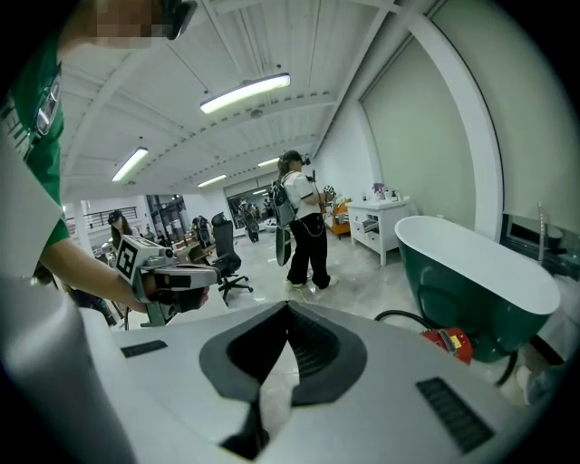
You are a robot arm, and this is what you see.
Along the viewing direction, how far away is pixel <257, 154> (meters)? 3.811 meters
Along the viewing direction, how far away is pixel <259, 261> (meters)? 2.807 meters
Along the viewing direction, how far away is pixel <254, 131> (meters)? 2.684 meters
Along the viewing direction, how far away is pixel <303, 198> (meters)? 1.163 meters
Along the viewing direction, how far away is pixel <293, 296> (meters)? 1.497 meters
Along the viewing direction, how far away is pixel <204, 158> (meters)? 3.072 meters
